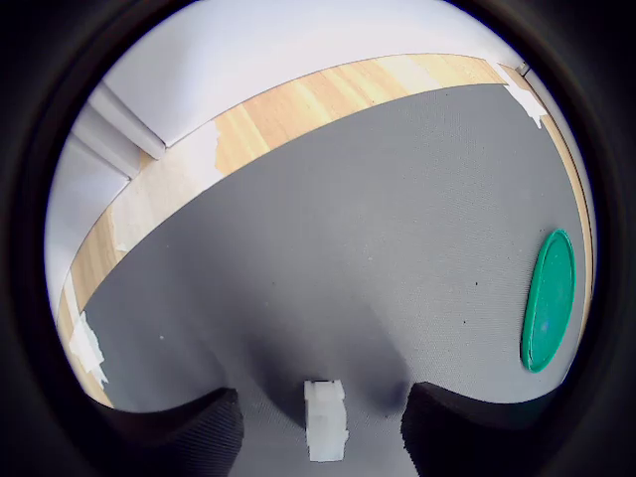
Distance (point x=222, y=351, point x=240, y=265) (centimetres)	3
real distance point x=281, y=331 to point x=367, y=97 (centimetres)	9
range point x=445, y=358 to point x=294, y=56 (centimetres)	12
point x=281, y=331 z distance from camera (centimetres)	8
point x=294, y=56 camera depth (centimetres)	8
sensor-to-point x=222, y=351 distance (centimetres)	8
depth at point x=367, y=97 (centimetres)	10
